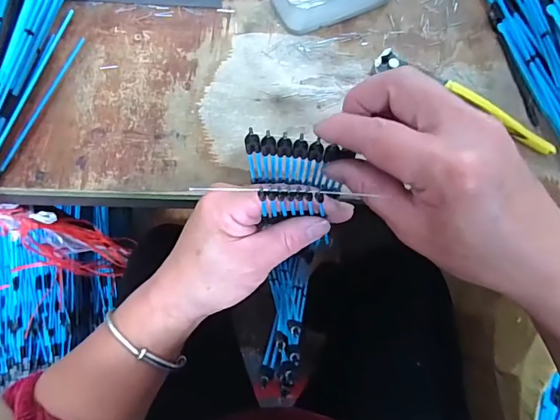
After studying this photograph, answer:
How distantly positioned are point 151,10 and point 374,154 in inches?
12.06

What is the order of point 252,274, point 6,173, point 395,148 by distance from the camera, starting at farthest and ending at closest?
1. point 6,173
2. point 252,274
3. point 395,148

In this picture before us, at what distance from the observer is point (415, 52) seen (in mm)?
398

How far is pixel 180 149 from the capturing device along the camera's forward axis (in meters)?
0.35

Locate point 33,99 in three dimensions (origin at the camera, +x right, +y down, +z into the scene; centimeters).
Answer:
(-21.3, -9.5, 34.9)

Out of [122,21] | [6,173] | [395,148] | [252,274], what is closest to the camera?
[395,148]

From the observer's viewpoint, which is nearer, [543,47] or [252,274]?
[252,274]

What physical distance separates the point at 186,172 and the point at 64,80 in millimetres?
142

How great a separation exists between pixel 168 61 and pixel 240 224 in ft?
0.67

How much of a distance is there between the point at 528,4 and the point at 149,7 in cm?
35.5

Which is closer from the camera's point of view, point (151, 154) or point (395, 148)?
point (395, 148)

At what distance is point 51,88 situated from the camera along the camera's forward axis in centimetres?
35.6

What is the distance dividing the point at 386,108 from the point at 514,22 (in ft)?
0.95

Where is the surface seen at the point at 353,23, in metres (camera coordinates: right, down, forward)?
(0.070, -0.181, 0.401)

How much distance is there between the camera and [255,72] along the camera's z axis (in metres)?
0.38

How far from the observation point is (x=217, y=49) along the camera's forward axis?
382 millimetres

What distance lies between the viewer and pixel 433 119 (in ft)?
0.61

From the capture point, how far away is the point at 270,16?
0.39 m

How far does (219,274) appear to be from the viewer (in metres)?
0.25

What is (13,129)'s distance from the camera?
13.23 inches

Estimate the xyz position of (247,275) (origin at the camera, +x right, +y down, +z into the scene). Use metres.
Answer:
(-0.020, 0.037, 0.255)

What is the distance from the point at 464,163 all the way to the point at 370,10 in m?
0.29

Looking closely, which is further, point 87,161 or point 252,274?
point 87,161
